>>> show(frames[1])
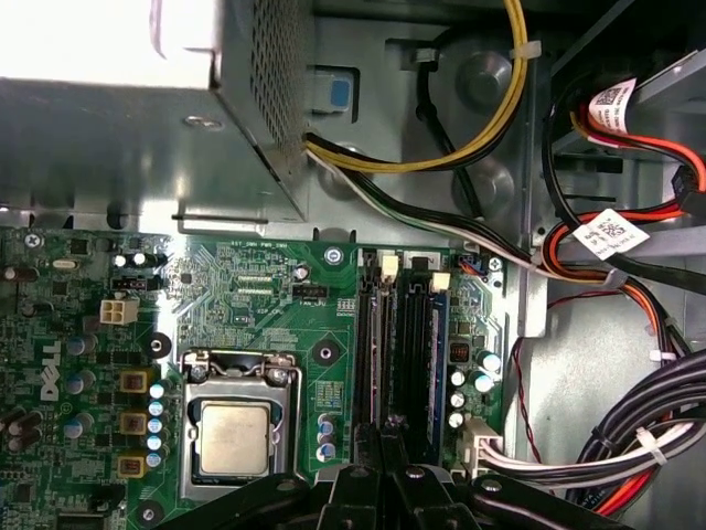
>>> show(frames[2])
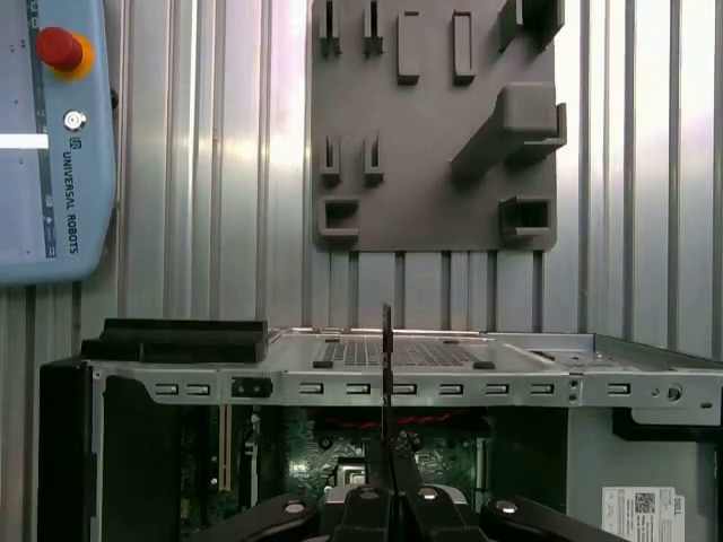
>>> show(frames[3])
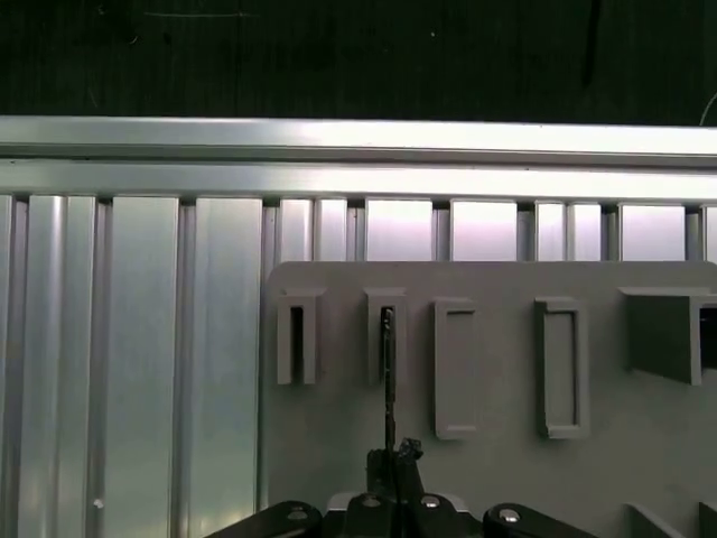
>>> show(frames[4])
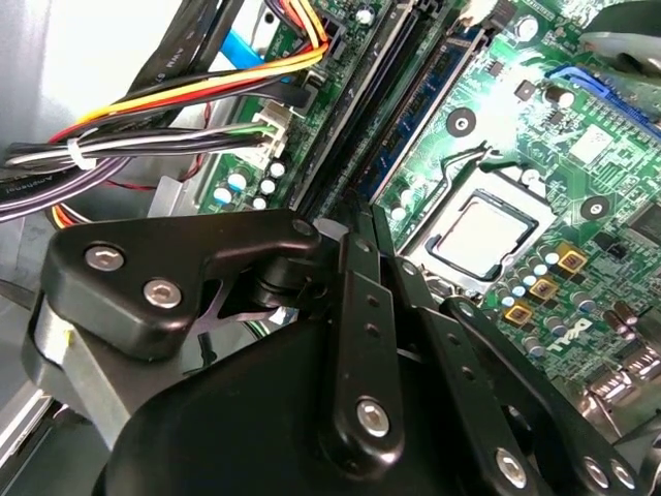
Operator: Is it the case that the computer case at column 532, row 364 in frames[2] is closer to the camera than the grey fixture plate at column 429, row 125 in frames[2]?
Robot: yes
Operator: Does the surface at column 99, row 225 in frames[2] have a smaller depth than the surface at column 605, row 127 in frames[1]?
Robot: no
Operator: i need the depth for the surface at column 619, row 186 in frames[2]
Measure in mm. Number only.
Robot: 385
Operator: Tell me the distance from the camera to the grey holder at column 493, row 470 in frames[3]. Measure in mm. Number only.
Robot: 197
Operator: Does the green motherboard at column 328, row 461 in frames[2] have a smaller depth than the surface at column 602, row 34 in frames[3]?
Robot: yes
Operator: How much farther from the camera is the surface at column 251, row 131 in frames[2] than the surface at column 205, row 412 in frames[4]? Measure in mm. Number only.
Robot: 322
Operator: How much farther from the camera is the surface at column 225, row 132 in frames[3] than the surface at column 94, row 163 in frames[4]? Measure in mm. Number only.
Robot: 79
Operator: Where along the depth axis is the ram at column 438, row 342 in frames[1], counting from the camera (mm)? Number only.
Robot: 173
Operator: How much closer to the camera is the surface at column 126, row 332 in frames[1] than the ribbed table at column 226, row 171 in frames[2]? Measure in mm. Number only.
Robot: 189
